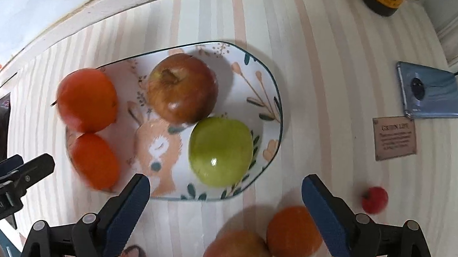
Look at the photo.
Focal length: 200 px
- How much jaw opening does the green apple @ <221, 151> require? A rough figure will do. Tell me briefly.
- The true width of the green apple @ <221, 151> is 5 centimeters.
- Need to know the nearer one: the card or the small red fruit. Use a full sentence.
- Comparing the card with the small red fruit, the nearer to the camera is the small red fruit.
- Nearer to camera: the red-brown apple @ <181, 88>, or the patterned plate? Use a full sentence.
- Of the red-brown apple @ <181, 88> and the patterned plate, nearest the camera position is the red-brown apple.
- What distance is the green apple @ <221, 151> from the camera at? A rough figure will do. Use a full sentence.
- As far as I can tell, the green apple @ <221, 151> is 15 centimeters from the camera.
